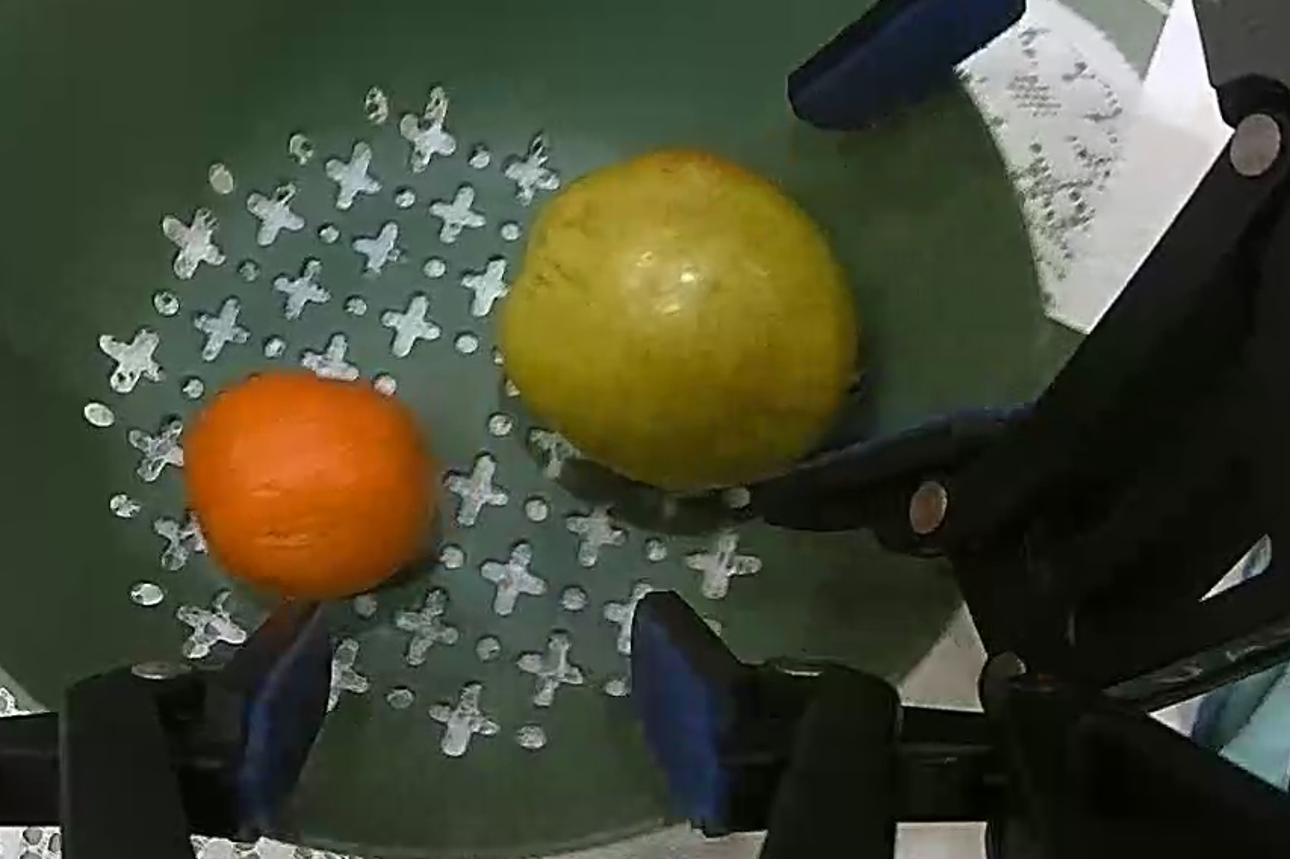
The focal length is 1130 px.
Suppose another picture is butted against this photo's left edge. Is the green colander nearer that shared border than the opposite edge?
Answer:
yes
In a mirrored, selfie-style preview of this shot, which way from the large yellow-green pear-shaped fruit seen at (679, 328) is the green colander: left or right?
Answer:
right
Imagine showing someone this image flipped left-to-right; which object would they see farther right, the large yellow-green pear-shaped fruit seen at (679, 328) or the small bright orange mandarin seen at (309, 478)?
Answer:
the small bright orange mandarin
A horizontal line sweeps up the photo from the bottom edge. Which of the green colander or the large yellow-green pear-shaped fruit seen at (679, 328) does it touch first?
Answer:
the large yellow-green pear-shaped fruit
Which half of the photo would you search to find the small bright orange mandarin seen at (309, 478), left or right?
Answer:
left
